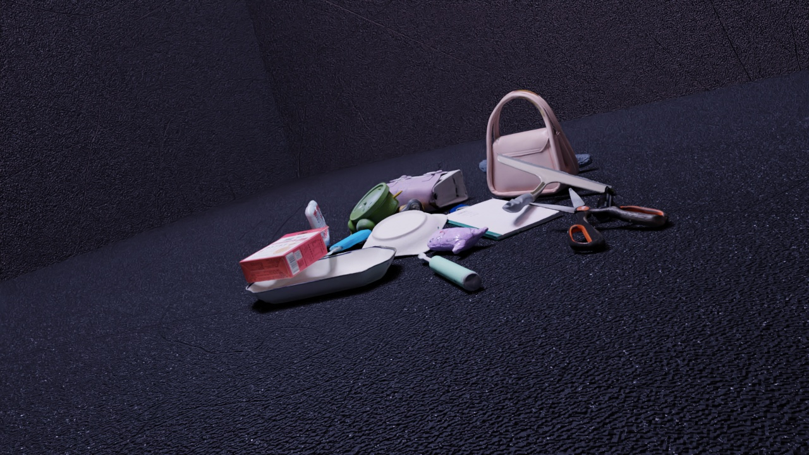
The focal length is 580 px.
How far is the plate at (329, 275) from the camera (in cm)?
99.6
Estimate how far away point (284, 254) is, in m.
1.001
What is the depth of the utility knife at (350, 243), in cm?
112.0
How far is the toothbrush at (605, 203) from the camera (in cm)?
103.5
